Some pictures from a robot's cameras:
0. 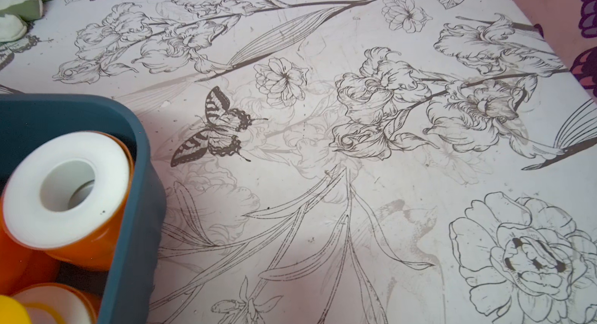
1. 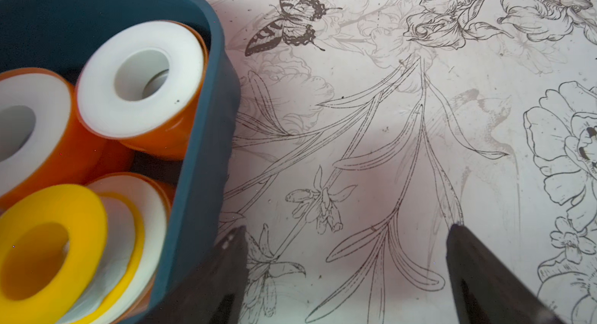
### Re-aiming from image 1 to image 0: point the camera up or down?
up

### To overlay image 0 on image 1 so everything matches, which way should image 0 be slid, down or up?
up

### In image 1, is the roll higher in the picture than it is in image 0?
yes

